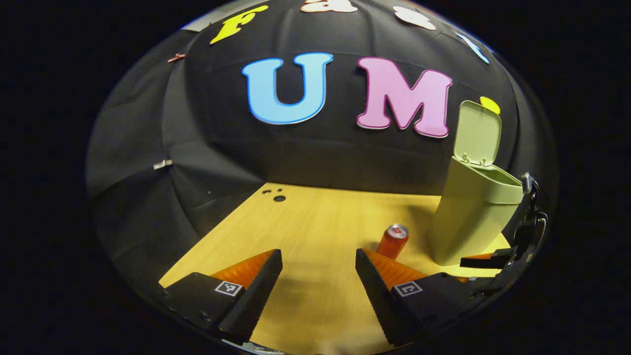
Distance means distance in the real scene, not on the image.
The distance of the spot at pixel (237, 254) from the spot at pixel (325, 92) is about 63.6 centimetres.
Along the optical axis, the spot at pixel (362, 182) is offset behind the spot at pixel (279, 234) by 18.9 centimetres.
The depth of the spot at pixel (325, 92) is 46.4 centimetres.
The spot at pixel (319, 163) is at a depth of 63.4 centimetres.
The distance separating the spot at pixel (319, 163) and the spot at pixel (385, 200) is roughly 33.3 centimetres.
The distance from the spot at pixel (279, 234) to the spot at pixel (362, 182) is 40.2 centimetres.
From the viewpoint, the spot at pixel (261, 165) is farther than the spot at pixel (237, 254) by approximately 32.2 centimetres.
